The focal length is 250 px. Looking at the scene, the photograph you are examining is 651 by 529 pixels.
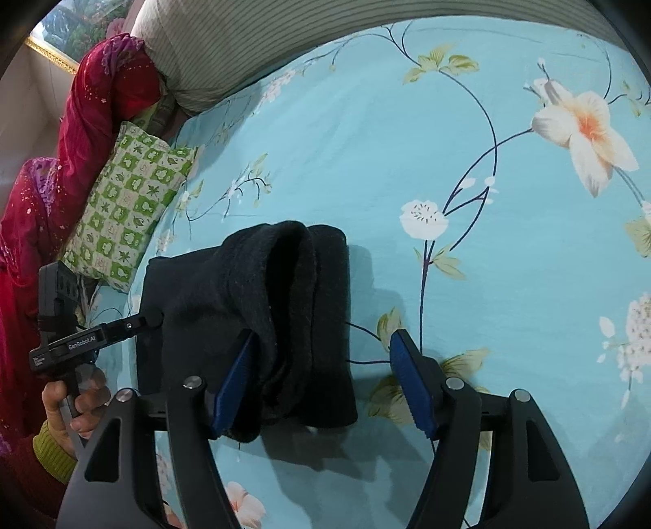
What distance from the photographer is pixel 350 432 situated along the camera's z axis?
12.7 centimetres

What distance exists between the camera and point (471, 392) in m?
0.065

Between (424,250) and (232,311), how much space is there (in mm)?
116

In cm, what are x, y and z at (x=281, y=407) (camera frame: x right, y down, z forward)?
(-2.2, 7.2, 11.4)

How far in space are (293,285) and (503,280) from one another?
0.374 ft

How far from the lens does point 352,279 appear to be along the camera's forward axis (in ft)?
0.525

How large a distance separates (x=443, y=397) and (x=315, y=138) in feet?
0.753

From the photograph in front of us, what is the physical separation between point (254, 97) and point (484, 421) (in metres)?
0.437

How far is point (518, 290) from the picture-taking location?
0.104m

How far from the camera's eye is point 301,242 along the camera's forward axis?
0.417 ft

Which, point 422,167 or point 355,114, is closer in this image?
point 422,167

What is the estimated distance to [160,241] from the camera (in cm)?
35.9

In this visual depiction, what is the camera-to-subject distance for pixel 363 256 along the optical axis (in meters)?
0.161

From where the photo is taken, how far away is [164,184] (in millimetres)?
392

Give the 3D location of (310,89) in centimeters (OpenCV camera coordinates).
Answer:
(-1.4, -20.6, 23.4)

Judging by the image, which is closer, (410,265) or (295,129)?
(410,265)

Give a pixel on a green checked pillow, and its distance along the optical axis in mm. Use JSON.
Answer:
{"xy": [126, 212], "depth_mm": 360}
